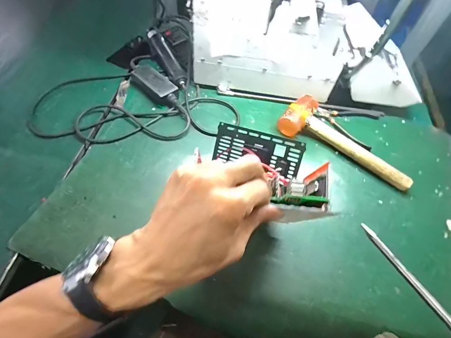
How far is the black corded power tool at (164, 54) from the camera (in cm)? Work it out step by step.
Edge pixels: (147, 31), (182, 87)
Real size parallel to the image plane ~ 16.4 cm
Apparent size = sqrt((182 - 147)**2 + (87 - 31)**2) = 66 px
Focal length ~ 270 px
Distance from the camera = focal length * real size / apparent size = 270 * 16.4 / 66 = 67.1 cm
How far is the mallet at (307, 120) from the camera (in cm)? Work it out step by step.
Edge pixels: (279, 118), (413, 182)
Real size parallel to the image plane ~ 31.1 cm
Apparent size = sqrt((413 - 279)**2 + (182 - 118)**2) = 148 px
Distance from the camera = focal length * real size / apparent size = 270 * 31.1 / 148 = 56.7 cm
